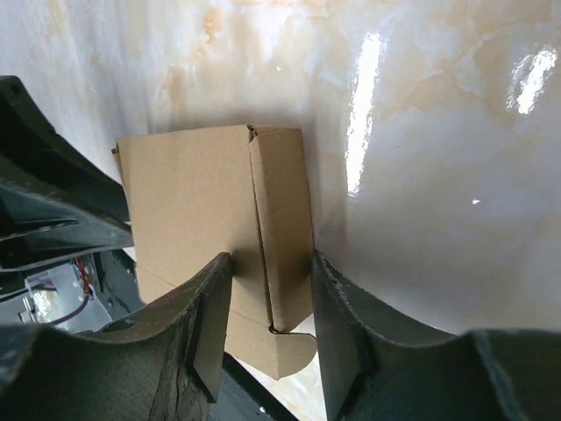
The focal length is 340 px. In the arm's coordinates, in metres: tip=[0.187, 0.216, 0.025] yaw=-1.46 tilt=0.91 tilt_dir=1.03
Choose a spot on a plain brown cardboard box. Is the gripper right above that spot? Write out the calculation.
Plain brown cardboard box: at (213, 190)
Spot straight below the gripper: (271, 260)
Error right in the image: about -0.026 m
Error up in the image: about 0.027 m
Image right, in the arm's axes = (cos(yaw), sin(yaw)) = (cos(-1.46), sin(-1.46)) = (0.111, -0.994)
Image up, in the arm's axes = (-sin(yaw), cos(yaw)) = (0.994, 0.111)
Move = error right * image right + error up * image up = -0.026 * (0.111, -0.994) + 0.027 * (0.994, 0.111) = (0.024, 0.029) m
Goal = tip + move = (0.187, 0.216) + (0.024, 0.029) = (0.211, 0.245) m
Distance to move = sqrt(0.024^2 + 0.029^2) = 0.038 m
Lined up (within 0.02 m)? 0.038 >= 0.02, so no
